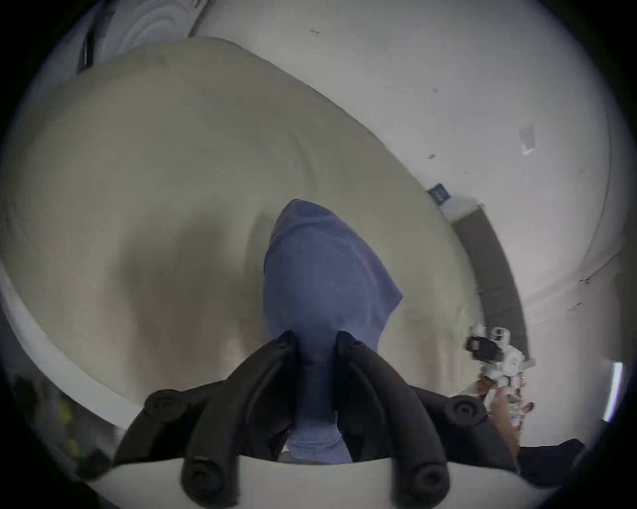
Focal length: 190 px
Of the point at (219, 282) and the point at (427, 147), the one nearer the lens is the point at (219, 282).
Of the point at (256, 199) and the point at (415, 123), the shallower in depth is the point at (256, 199).
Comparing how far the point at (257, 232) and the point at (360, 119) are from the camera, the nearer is the point at (257, 232).
